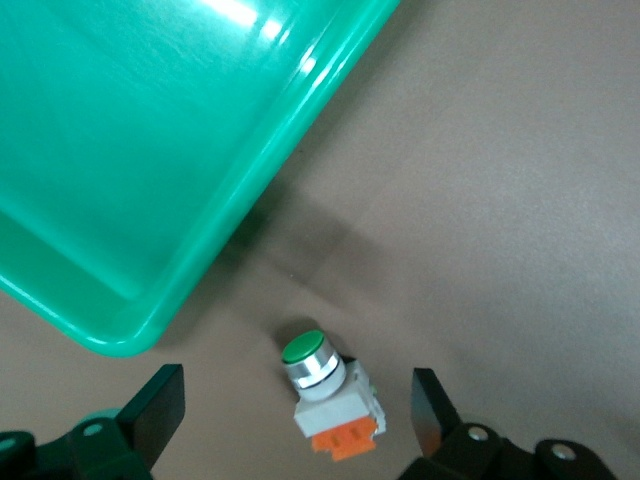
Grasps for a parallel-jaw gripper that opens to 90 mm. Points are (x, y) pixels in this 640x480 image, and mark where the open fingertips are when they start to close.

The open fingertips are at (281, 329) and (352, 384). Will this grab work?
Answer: No

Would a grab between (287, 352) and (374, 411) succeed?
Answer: No

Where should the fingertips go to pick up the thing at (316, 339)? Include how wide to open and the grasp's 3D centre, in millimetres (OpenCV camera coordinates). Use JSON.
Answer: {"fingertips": [[284, 400], [381, 363]], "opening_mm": 60, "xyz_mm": [5, 76, 212]}

